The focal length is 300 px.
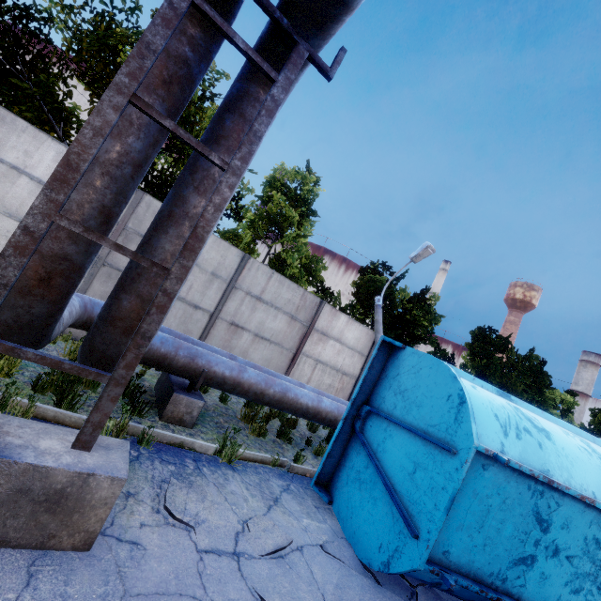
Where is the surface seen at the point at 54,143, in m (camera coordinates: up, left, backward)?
(3.29, 5.13, -6.28)

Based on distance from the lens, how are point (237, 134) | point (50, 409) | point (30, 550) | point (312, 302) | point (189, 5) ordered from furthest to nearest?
point (312, 302)
point (50, 409)
point (237, 134)
point (189, 5)
point (30, 550)

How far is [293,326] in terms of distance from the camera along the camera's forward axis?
30.6 feet

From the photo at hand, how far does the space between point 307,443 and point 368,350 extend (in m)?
4.65

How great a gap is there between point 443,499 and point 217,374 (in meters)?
3.77

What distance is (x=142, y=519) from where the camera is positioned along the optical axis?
2.85m

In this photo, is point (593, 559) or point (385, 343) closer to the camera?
point (593, 559)

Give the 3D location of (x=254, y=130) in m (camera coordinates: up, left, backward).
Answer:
(1.60, 0.43, -2.82)

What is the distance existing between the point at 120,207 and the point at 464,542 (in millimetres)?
4948

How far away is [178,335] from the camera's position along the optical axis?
235 inches

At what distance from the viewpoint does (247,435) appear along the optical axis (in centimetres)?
619

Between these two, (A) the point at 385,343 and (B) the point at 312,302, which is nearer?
(A) the point at 385,343

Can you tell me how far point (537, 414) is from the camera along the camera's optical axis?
172 inches

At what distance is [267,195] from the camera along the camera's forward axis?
15750mm

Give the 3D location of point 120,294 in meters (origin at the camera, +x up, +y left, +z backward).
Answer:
(0.06, 1.76, -2.93)

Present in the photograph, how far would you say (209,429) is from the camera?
5.58 m

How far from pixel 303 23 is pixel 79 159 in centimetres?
234

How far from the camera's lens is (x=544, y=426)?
384cm

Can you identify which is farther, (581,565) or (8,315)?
(581,565)

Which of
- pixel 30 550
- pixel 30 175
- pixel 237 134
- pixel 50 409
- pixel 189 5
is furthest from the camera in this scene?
pixel 30 175

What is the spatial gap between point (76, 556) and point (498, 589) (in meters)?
4.08

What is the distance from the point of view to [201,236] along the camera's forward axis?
2.69 m

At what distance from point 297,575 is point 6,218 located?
26.1ft
